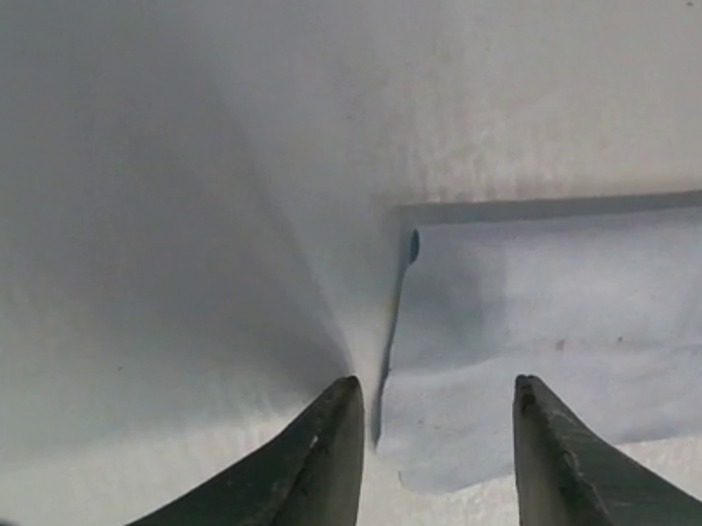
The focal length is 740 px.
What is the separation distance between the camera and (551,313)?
156 millimetres

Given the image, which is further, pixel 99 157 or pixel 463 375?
pixel 463 375

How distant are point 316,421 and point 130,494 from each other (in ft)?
0.177

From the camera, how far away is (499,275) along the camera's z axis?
0.485 ft

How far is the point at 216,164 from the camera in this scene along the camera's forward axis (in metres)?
0.122

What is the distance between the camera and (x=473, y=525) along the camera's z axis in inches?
7.29

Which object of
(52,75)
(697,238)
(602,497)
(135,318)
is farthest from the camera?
(697,238)

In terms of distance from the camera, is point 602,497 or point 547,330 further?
point 547,330

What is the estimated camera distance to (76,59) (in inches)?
4.32

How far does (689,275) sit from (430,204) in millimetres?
69

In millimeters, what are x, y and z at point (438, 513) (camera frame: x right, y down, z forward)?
(22, 62, 179)

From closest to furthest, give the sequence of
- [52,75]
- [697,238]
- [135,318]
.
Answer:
[52,75], [135,318], [697,238]

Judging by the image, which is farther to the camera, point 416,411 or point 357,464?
point 416,411

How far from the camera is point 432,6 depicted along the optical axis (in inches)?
4.68

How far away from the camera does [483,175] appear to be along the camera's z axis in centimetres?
13.6

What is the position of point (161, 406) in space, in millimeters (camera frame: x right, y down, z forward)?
(-35, 27, 141)

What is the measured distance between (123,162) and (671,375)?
0.137 m

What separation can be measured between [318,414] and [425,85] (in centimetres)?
5.7

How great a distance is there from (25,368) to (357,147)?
0.219 feet

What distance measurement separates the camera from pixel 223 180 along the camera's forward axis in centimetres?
12.4

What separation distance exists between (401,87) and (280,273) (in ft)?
0.127

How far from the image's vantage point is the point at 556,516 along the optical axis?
0.260 ft

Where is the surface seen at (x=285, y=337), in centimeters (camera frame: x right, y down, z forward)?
(-1.2, 1.4, 14.1)
